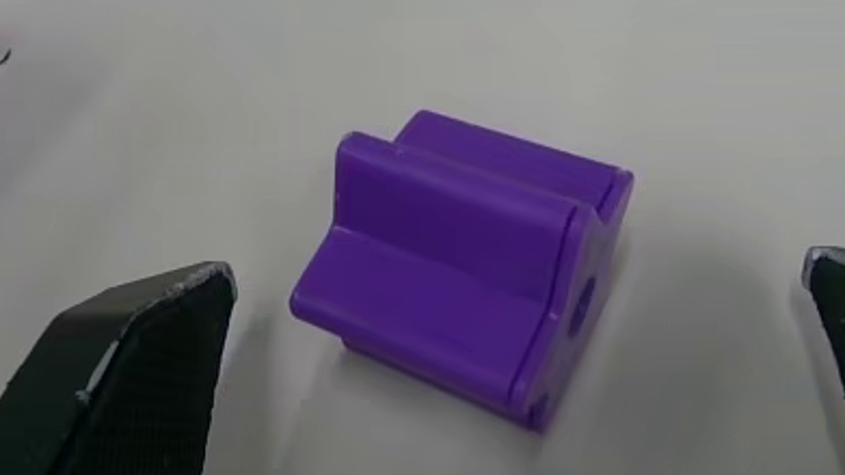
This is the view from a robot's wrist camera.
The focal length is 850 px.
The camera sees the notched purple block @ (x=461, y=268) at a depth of 96 millimetres.
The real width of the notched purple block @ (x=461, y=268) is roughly 34 millimetres.
